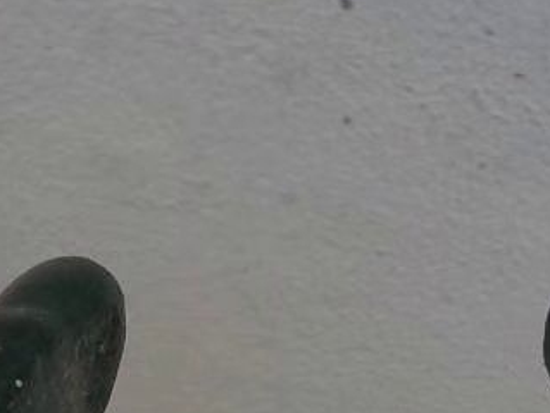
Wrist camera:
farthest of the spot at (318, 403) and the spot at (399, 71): The spot at (318, 403)
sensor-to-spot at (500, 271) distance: 8.8 in
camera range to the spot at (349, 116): 7.9 in
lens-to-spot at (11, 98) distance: 8.0 in
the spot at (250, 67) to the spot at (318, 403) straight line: 5.0 in
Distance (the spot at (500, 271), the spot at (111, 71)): 5.3 in
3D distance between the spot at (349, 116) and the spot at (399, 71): 0.7 in
